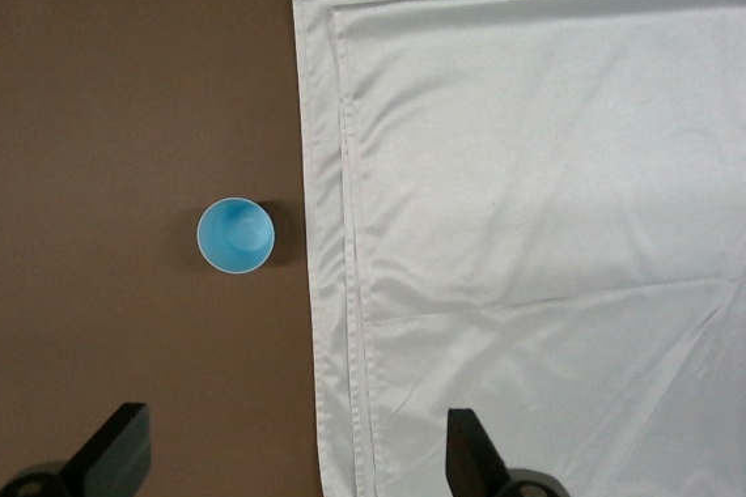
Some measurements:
To move the cloth at <526, 145> off the picture by the shortest route, should it be slid left or right? Answer: right
Which side of the blue cup at <236, 230> do I nudge, left or right, so it ends up closer to the middle of the image? Answer: left
